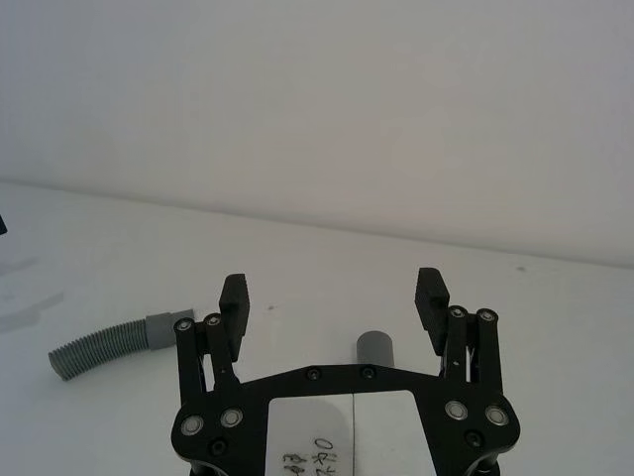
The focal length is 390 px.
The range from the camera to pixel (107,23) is 15.2 in.
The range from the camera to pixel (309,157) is 16.6 in.
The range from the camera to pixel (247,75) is 15.2 in.
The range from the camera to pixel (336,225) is 18.1 in.
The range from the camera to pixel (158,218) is 17.7 in.
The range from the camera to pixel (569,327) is 13.0 in.
